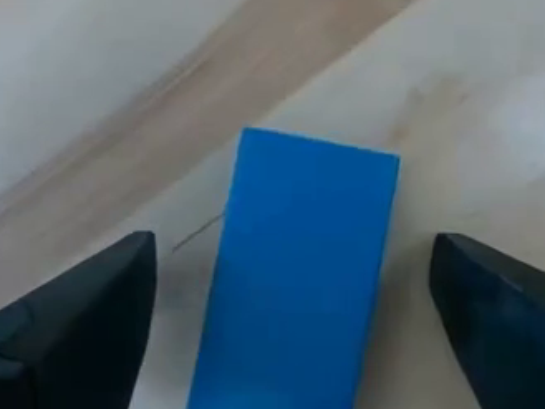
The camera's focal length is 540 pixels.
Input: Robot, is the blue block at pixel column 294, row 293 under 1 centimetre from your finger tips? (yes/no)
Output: No
